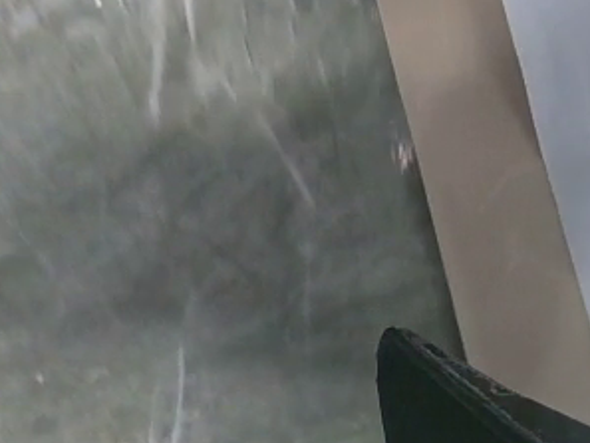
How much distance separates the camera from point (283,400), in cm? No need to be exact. The depth is 17 cm.
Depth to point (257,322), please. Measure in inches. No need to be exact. 6 in or so.
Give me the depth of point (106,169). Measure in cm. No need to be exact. Maybe 15 cm.
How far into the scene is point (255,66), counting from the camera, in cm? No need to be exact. It's 14 cm away.
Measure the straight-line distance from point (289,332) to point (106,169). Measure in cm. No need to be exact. I get 5 cm.
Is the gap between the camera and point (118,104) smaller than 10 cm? Nope
